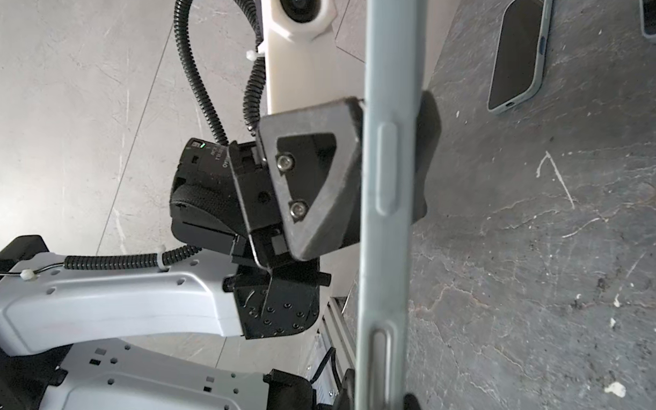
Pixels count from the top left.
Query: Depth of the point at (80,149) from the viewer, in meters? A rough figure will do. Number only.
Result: 0.65
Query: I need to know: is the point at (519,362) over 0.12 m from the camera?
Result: yes
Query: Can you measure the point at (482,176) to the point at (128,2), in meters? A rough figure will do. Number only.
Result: 0.60
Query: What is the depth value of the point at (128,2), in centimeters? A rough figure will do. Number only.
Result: 62
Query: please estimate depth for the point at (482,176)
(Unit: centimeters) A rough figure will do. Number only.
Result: 40
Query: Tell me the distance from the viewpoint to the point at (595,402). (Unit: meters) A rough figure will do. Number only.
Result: 0.21
